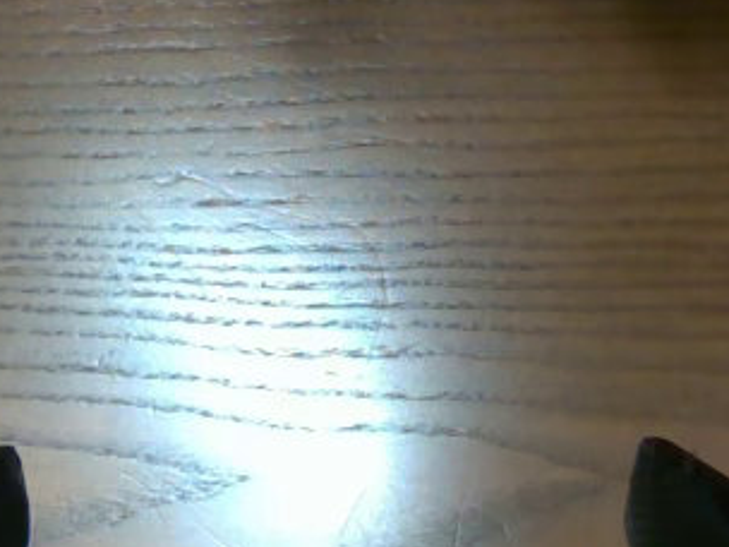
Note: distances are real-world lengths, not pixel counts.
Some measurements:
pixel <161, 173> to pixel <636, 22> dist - 3.9 inches
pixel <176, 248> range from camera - 6.7 inches
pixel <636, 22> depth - 5.8 inches
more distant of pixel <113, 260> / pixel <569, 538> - Pixel <569, 538>
